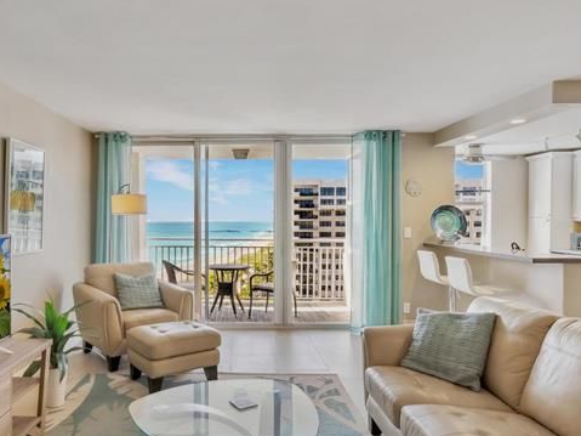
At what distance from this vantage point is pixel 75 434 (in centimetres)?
262

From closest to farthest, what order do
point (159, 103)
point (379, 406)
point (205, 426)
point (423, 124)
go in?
1. point (205, 426)
2. point (379, 406)
3. point (159, 103)
4. point (423, 124)

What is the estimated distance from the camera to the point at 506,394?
251 centimetres

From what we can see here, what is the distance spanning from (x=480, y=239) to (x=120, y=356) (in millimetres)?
5891

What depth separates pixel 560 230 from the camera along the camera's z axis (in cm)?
679

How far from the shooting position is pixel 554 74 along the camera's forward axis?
3.38 metres

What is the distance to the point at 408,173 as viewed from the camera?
566 centimetres

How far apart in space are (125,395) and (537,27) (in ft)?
11.6

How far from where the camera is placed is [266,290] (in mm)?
5706

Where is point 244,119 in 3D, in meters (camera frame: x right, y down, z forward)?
(-0.50, -1.03, 4.54)

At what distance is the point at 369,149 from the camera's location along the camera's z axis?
5403 mm

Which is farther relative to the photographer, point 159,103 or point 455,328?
point 159,103

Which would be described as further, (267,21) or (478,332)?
(478,332)

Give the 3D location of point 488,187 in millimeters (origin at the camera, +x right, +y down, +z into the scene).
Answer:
(2979, -482, 7294)

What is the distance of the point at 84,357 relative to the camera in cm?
401

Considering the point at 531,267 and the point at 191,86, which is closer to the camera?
the point at 191,86

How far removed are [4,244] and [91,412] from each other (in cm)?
131

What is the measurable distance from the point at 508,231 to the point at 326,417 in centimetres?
527

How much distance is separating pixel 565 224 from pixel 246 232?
4464mm

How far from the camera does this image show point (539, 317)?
2.59 metres

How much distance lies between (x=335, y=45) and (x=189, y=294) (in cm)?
256

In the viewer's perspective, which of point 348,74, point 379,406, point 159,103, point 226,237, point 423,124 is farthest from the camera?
point 226,237

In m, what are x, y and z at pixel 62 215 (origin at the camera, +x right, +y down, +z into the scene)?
(-2.38, -0.02, 4.30)
